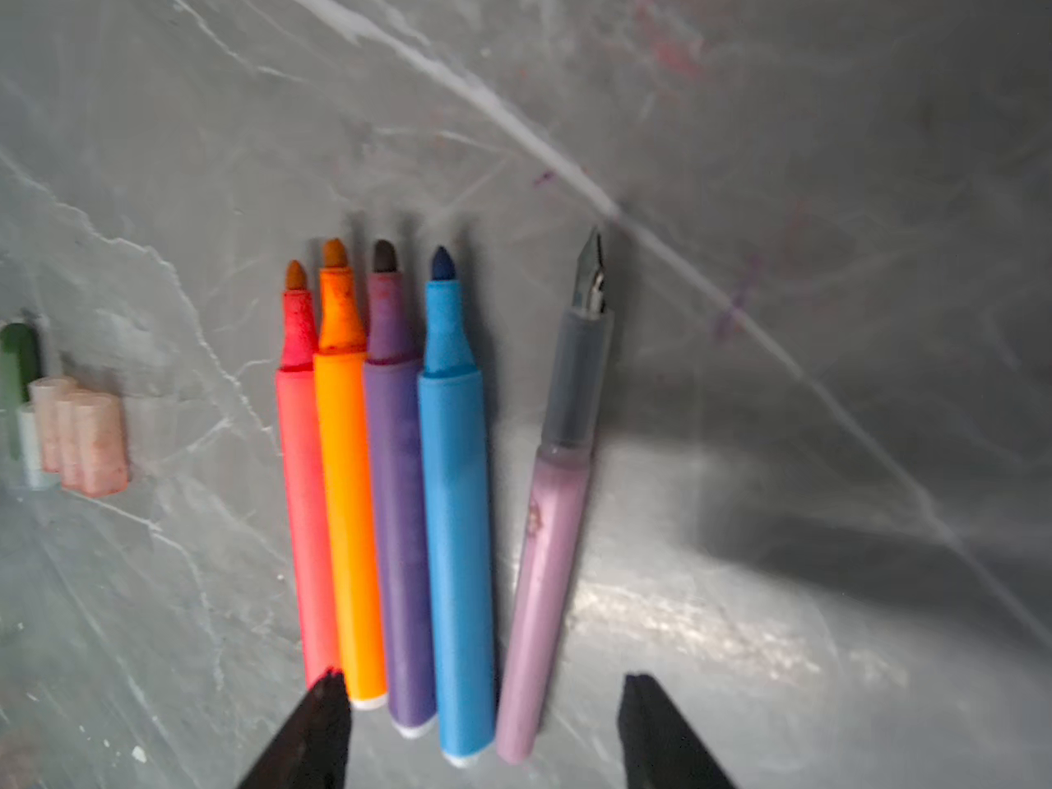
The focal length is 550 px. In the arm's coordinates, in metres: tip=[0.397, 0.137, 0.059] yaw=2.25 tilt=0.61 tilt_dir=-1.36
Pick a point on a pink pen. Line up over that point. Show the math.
Pink pen: pixel (561, 475)
Spot straight below the gripper: (558, 596)
Gap right in the image ~ 0.001 m
Gap up in the image ~ 0.028 m
Image right, in the arm's axes = (cos(yaw), sin(yaw)) = (cos(2.25), sin(2.25)) = (-0.628, 0.778)
Image up, in the arm's axes = (-sin(yaw), cos(yaw)) = (-0.778, -0.628)
Move = gap right * image right + gap up * image up = 0.001 * (-0.628, 0.778) + 0.028 * (-0.778, -0.628) = (-0.022, -0.017) m
New position = tip + move = (0.397, 0.137) + (-0.022, -0.017) = (0.375, 0.120) m
Distance to move = sqrt((-0.022)**2 + (-0.017)**2) = 0.028 m
Already lined up (within 0.02 m)? 0.028 >= 0.02, so no
